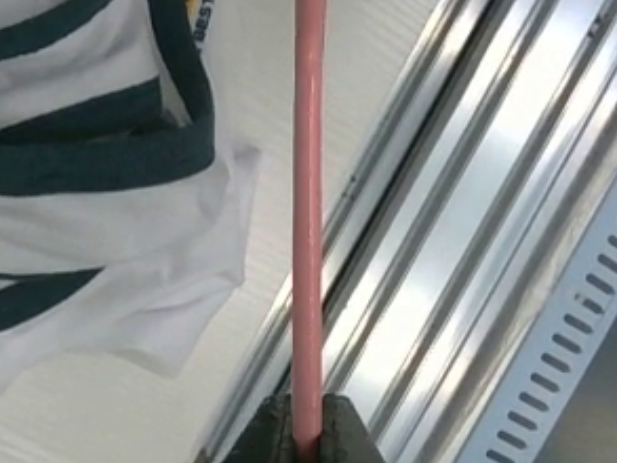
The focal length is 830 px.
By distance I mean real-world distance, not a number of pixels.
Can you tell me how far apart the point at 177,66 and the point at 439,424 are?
0.21 meters

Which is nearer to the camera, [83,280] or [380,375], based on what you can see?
[83,280]

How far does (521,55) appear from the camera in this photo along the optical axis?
38.7 centimetres

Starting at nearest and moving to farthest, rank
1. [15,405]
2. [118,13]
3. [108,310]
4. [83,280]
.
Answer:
[118,13] → [83,280] → [108,310] → [15,405]

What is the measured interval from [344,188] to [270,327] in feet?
0.23

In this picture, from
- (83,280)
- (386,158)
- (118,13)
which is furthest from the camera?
(386,158)

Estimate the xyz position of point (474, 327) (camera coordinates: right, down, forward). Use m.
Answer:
(0.080, 0.046, 0.395)

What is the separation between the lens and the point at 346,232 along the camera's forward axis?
0.38 metres

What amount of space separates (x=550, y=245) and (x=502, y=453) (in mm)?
106

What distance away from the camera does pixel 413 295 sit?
0.39 meters

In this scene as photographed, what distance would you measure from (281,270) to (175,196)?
109 millimetres

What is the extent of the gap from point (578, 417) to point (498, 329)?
0.07 m

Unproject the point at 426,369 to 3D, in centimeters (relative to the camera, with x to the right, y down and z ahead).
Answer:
(5.6, 6.6, 39.1)

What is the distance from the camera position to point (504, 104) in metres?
0.39

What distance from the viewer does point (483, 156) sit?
38.9 cm

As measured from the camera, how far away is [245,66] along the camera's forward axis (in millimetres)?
358

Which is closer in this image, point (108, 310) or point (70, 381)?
point (108, 310)

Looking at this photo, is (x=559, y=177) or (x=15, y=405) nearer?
(x=15, y=405)

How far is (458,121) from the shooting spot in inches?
15.06

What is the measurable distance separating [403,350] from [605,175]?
12.9cm

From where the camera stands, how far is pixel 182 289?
33.6 cm

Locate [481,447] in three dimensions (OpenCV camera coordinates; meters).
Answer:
(0.086, 0.107, 0.401)

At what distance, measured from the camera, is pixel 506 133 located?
1.280ft
